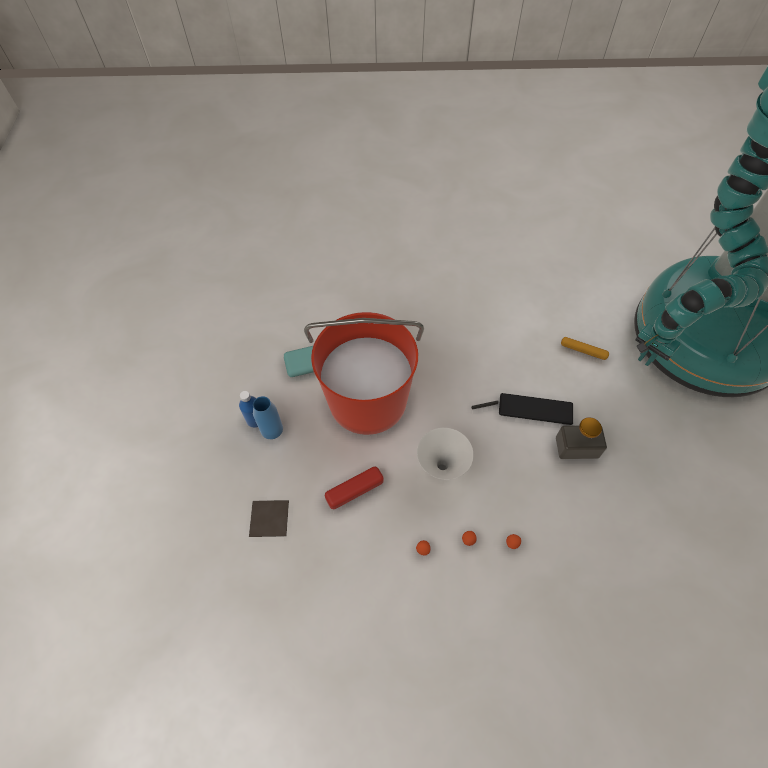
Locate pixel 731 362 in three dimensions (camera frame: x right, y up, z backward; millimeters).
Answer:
(1160, 72, -1914)

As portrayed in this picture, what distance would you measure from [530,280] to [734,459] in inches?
39.00

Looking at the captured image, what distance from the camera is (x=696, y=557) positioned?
1784 mm

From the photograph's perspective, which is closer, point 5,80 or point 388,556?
point 388,556

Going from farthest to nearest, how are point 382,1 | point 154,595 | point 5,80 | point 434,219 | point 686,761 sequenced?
point 5,80
point 382,1
point 434,219
point 154,595
point 686,761

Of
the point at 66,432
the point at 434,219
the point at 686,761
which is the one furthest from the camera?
the point at 434,219

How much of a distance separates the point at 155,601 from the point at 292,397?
0.790 m

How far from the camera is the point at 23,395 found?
82.77 inches

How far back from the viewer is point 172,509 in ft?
6.158

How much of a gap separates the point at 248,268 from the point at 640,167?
1884mm

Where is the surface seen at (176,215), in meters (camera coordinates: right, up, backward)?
(-0.931, 0.756, -2.572)

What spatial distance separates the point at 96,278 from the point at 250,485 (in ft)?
3.867

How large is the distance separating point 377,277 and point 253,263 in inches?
20.88

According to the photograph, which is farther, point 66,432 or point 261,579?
point 66,432

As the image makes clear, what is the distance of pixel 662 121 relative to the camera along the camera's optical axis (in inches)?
113.52

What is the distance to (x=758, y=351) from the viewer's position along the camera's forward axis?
193.4 centimetres

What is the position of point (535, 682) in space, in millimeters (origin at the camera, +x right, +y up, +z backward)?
(426, -839, -1612)

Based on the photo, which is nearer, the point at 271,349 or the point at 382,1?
the point at 271,349

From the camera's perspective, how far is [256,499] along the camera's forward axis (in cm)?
189.2

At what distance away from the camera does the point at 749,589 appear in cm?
173.4

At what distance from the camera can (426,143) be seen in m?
2.812

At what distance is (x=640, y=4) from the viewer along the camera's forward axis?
292.7 centimetres

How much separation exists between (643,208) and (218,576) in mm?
2311
